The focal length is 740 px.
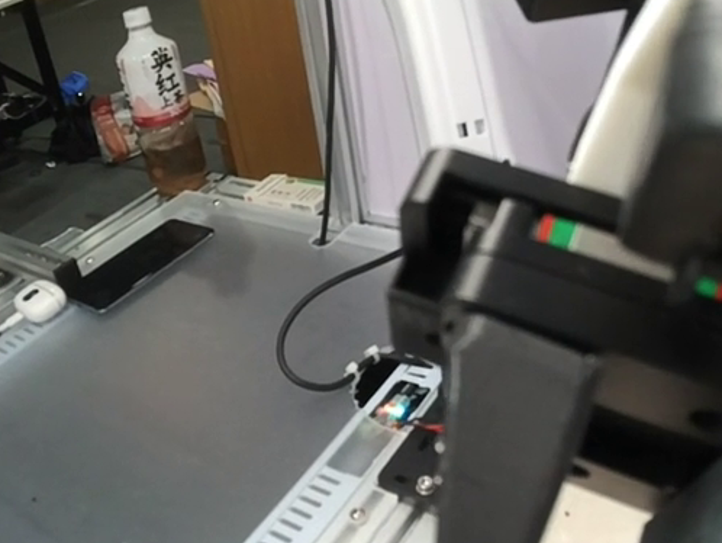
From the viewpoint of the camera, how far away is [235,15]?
1.468 meters

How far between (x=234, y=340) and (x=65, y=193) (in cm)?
256.8

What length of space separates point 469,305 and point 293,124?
1451mm

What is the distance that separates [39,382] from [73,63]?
13.201ft

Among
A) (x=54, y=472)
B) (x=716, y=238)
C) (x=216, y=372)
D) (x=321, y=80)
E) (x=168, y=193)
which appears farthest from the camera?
(x=168, y=193)

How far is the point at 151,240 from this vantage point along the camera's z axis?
2.591 ft

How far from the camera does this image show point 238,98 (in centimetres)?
159.2

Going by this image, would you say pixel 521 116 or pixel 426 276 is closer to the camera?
pixel 426 276

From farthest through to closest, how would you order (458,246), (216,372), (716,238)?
(216,372), (458,246), (716,238)

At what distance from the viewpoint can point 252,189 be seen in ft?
2.831

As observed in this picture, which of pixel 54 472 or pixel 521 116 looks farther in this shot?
pixel 521 116

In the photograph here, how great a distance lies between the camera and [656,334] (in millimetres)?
103

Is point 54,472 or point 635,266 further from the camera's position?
point 54,472

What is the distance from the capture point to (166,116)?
2.791 ft

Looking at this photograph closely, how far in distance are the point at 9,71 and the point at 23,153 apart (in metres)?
0.407

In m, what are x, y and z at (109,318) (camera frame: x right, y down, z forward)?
(-0.239, 0.045, 0.681)

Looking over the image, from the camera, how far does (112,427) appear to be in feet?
1.810

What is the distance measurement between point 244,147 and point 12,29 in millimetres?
2598

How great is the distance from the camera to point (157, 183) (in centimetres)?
90.2

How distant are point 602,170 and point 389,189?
2.139ft

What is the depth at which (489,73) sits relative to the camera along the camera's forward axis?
0.410 m

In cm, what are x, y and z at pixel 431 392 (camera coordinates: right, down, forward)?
(5.3, 9.1, 55.3)

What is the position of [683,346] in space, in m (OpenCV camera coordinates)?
(0.046, 0.011, 0.102)
